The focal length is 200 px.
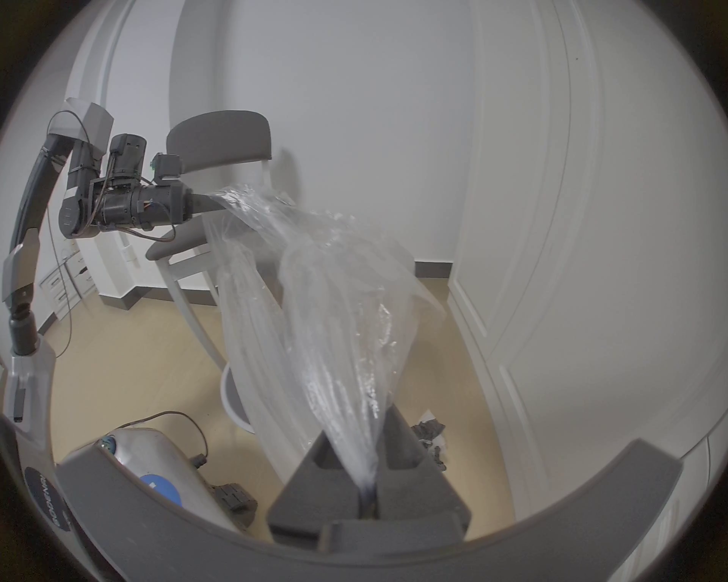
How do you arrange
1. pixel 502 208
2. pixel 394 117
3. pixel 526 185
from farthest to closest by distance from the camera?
pixel 394 117
pixel 502 208
pixel 526 185

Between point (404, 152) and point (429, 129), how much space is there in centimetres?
14.3

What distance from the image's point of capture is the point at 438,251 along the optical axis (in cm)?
93.3

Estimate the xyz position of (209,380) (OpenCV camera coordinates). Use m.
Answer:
(-0.510, 0.290, 0.509)

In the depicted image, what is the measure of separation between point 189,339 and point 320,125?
1.035 m

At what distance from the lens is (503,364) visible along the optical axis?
39.5 cm

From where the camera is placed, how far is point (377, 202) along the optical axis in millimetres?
817

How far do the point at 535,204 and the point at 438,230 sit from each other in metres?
0.597

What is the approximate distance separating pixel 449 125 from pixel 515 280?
68.2 cm

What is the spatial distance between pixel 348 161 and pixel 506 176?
60.4 centimetres

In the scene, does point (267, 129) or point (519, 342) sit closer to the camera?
point (519, 342)

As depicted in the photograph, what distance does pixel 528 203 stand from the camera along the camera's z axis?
0.307m

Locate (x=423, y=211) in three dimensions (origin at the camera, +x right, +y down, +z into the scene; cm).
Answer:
(26.7, -36.4, 82.6)

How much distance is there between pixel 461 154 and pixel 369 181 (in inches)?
16.24

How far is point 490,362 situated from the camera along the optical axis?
17.88 inches

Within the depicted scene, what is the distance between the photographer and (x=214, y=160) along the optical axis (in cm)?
49.5

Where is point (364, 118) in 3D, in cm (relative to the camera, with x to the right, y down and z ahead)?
(0.3, -68.3, 61.2)

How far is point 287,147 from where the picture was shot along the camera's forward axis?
2.238 ft

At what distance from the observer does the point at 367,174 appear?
750 mm

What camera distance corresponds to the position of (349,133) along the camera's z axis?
650 millimetres

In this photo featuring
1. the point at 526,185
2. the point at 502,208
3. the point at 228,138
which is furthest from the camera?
the point at 228,138

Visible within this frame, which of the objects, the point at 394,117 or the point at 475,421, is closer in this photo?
the point at 475,421

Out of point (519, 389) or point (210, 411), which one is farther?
point (210, 411)
